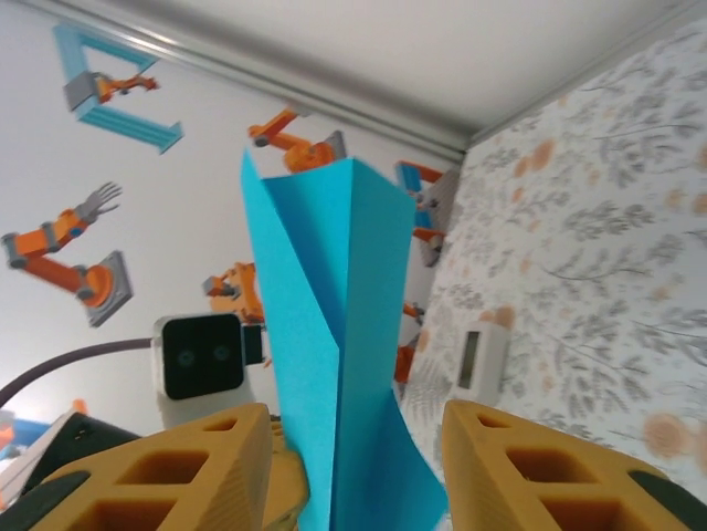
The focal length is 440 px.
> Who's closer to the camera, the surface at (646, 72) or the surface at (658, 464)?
The surface at (658, 464)
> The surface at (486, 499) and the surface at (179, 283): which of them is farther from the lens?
The surface at (179, 283)
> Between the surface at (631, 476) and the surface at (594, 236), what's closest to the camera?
The surface at (631, 476)
